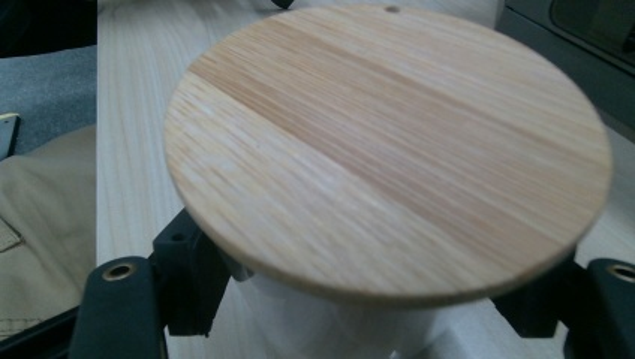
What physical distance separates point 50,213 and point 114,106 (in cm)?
10.2

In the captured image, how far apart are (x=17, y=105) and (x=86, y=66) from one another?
27.8 cm

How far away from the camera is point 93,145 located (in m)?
0.271

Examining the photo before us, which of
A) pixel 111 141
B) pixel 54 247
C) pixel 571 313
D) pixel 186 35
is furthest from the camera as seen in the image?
pixel 186 35

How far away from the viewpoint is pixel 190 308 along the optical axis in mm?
73

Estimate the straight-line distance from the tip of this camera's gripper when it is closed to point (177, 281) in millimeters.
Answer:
59

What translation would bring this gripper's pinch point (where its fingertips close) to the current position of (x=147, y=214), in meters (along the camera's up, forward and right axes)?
(-0.011, 0.046, -0.091)

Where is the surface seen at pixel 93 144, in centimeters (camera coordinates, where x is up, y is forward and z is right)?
(2.9, 27.2, -18.8)

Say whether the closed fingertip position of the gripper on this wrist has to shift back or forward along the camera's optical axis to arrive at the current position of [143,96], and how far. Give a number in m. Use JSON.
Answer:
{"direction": "forward", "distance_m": 0.095}

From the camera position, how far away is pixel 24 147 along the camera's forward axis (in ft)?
3.383

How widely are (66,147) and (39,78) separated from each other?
1.371m

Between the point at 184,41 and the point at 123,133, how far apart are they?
0.103 m

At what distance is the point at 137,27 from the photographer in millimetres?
258

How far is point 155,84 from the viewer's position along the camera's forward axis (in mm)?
216

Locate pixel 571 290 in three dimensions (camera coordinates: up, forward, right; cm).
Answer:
(-2.3, 6.8, 5.3)

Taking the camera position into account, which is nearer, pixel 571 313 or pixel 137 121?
pixel 571 313

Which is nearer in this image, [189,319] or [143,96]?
[189,319]

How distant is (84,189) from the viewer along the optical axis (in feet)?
0.803

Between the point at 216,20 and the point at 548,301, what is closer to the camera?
the point at 548,301

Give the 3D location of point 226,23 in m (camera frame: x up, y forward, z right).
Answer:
(0.131, 0.272, -0.075)

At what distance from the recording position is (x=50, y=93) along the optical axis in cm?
120.3

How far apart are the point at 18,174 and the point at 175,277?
0.265 meters

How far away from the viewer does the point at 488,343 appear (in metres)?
0.095

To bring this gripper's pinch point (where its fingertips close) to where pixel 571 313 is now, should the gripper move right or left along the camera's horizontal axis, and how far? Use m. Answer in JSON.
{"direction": "right", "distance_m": 0.045}

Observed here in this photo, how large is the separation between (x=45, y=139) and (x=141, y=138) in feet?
3.832

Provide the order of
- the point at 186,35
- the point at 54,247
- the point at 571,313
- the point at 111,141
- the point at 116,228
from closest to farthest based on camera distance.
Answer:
1. the point at 571,313
2. the point at 116,228
3. the point at 111,141
4. the point at 54,247
5. the point at 186,35

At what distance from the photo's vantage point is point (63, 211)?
0.773 feet
